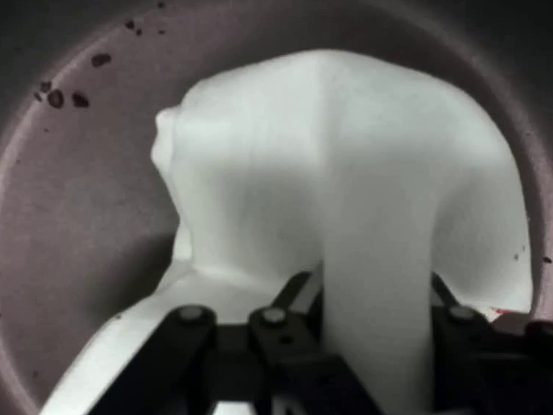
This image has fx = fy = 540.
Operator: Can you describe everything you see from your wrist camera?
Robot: A large piece of white, cloth-like material is bunched up and covers much of a round, greyish-purple surface with a rim. A few dark reddish-brown spots are scattered near the upper left edge. Black gripper parts are visible along the bottom of the view.
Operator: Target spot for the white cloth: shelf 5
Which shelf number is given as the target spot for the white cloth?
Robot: Shelf 5
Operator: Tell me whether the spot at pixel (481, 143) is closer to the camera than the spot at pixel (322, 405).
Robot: no
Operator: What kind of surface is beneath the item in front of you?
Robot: It is a round, dull greyish-purple surface with a raised rim, like a pan or a shallow dish.
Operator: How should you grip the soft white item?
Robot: Pinch a fold and lift gently.
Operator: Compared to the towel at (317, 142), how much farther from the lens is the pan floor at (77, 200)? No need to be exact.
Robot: 36 mm
